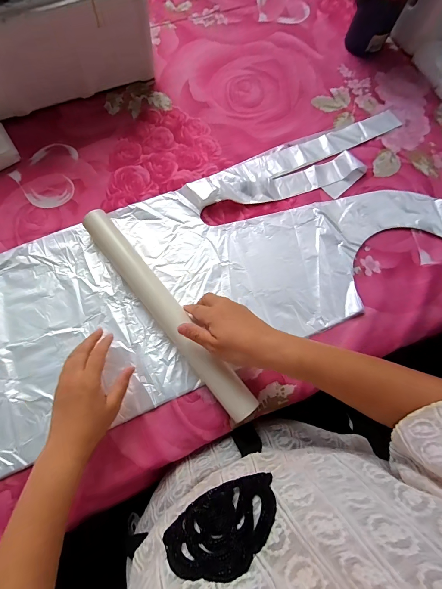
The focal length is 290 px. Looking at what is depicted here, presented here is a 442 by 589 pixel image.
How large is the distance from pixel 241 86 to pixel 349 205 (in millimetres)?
313

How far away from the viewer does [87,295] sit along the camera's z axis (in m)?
0.42

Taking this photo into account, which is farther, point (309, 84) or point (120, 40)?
point (309, 84)

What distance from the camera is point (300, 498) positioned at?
23.7 cm

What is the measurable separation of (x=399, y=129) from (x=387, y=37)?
0.20m

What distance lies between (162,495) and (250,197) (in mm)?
457

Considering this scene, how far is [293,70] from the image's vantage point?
58.8cm

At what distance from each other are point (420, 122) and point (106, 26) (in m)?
0.57

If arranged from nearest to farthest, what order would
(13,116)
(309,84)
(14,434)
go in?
(14,434) < (13,116) < (309,84)

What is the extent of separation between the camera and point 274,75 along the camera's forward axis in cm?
58.1

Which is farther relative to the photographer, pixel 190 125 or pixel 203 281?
pixel 190 125

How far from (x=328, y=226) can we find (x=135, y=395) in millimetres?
391

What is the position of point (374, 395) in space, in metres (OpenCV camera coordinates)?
(0.155, 0.103, 0.313)

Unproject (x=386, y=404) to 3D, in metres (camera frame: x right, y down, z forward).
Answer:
(0.166, 0.112, 0.312)

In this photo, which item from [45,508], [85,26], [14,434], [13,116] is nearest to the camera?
[45,508]

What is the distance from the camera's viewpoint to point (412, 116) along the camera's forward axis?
1.880ft

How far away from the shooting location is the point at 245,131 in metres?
0.54

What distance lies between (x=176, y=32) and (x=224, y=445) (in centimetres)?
78.2

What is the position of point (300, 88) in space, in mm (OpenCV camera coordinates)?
(149, -398, 581)

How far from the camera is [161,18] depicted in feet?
2.01

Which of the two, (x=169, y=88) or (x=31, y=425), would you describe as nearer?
(x=31, y=425)

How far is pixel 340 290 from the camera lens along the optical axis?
0.46m

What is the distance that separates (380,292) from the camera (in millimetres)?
469
